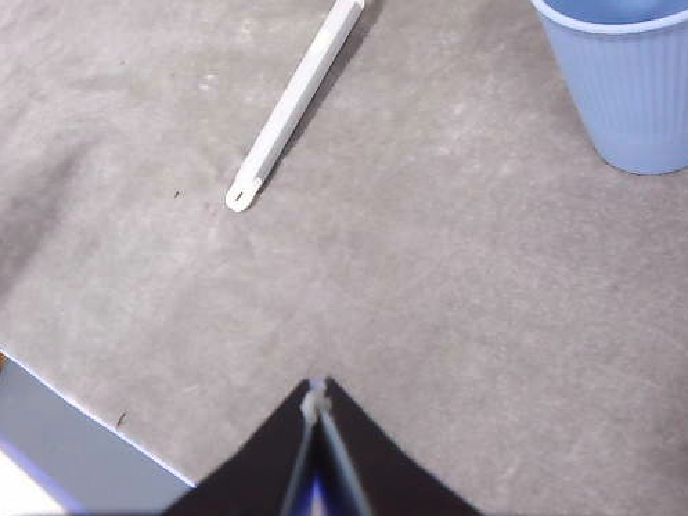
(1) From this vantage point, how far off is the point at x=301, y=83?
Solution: roughly 0.399 meters
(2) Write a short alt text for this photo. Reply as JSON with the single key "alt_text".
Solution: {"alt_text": "A ribbed blue cup and a slim white stick-like object on a grey surface, with a dark gripper at the bottom edge"}
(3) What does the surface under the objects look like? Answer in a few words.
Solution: A mottled grey, slightly wrinkled surface
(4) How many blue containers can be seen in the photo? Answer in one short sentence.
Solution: There is one blue container.
